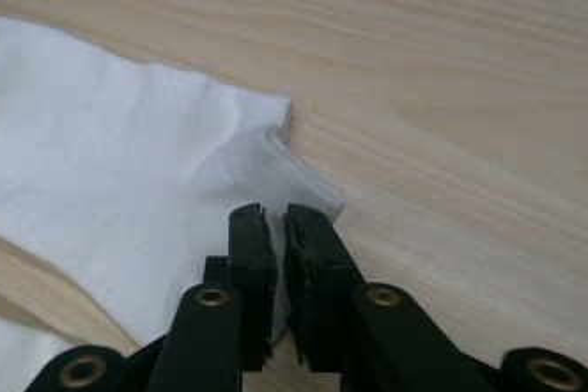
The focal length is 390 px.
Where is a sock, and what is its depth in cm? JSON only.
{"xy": [96, 153], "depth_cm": 12.5}
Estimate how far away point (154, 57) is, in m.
0.159
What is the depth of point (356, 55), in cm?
14.7
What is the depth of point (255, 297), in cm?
7.6
